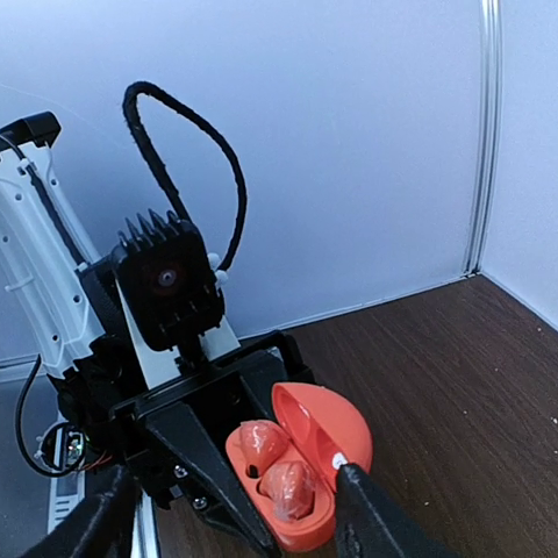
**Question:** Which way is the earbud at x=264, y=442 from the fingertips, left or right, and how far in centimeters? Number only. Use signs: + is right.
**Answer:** 1.0

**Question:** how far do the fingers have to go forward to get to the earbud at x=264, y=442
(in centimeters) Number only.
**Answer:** 2.3

